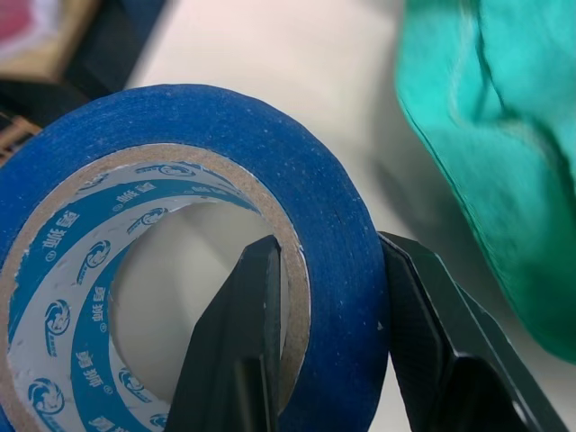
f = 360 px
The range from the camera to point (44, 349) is 99 mm.
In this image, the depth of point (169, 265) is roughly 128 mm.
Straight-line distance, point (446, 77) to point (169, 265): 126 mm.
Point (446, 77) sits 135 mm from the camera.
